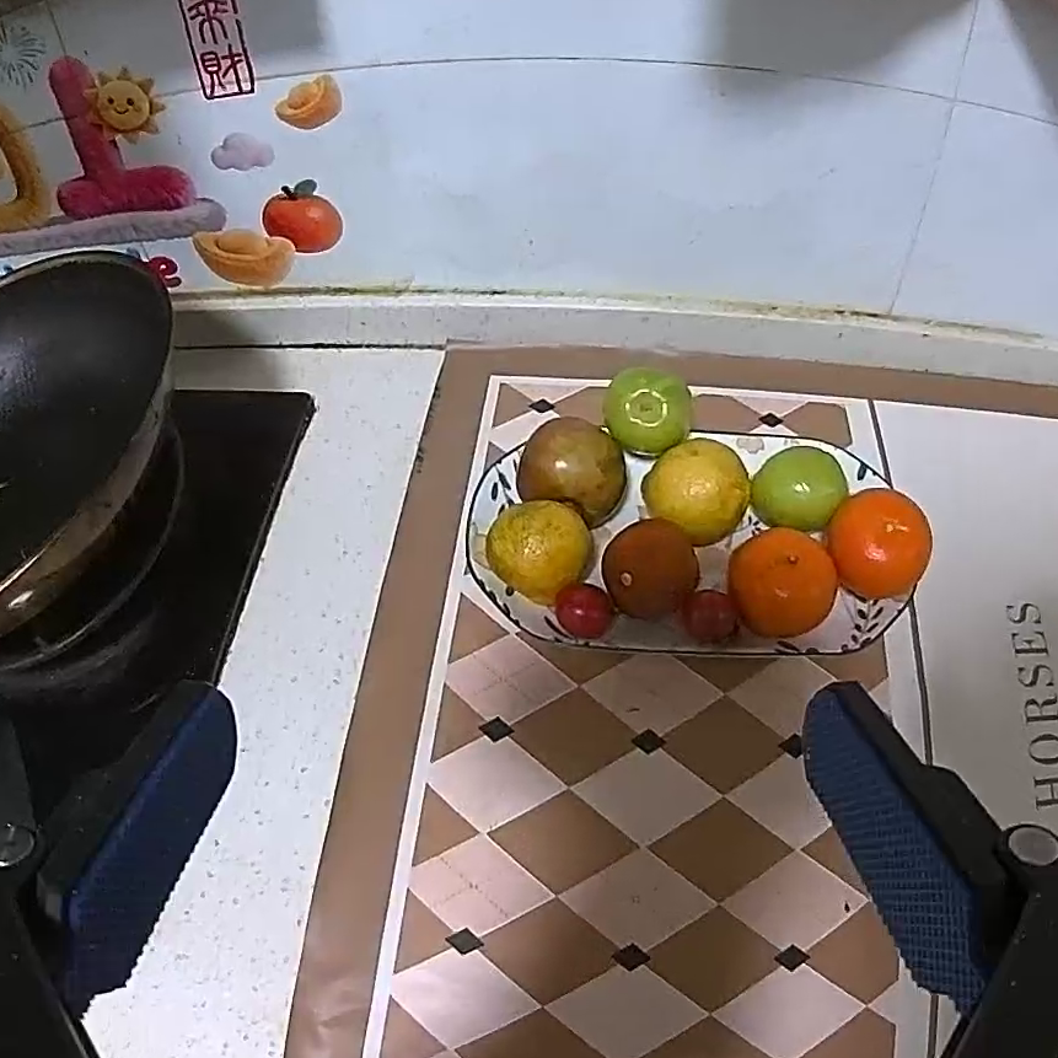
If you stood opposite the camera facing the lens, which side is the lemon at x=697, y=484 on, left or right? left
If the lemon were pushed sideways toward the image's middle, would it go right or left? left
